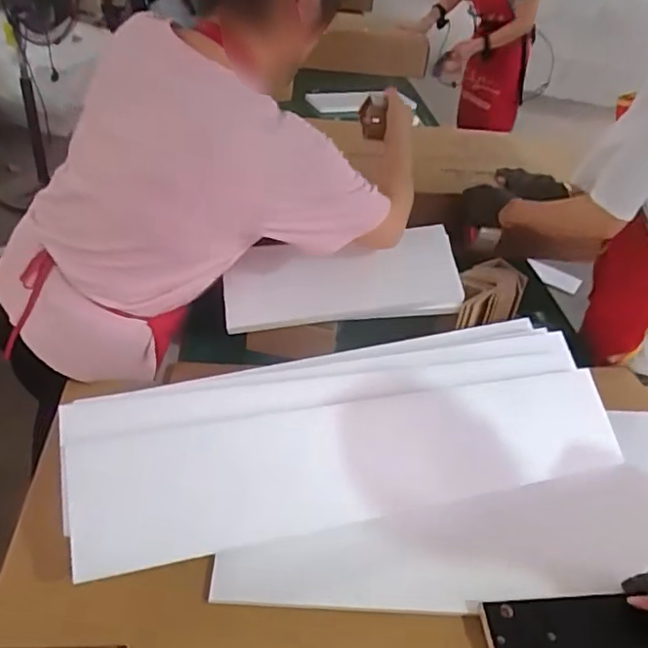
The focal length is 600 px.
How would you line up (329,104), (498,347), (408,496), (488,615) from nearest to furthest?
(488,615) → (408,496) → (498,347) → (329,104)

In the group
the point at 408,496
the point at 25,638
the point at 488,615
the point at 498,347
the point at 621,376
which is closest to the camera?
the point at 25,638

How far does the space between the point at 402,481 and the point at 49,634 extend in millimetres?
464

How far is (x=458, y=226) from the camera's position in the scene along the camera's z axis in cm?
134.4

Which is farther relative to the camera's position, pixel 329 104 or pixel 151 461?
pixel 329 104

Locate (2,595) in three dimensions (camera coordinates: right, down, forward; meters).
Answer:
(-0.372, 0.314, 0.689)

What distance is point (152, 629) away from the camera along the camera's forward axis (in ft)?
2.269

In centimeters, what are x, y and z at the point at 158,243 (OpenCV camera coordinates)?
(-24.2, -11.8, 87.2)

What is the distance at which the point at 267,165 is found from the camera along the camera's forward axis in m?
0.910

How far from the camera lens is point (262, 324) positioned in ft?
3.395

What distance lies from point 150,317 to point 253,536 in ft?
1.281

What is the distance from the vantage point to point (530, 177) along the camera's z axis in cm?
142.0

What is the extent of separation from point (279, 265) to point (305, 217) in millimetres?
181

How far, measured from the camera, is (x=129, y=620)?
0.695 metres

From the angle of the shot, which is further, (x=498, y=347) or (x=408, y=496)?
(x=498, y=347)

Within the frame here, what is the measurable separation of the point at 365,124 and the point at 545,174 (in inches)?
19.74

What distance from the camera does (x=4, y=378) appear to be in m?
1.748

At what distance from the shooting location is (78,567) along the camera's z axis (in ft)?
2.251

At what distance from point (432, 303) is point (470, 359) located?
137mm

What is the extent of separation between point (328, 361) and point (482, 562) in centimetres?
35.6

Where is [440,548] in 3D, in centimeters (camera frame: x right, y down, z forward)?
(15.6, 30.2, 79.8)

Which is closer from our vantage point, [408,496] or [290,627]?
[290,627]

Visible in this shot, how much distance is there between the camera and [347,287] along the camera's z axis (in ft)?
3.501
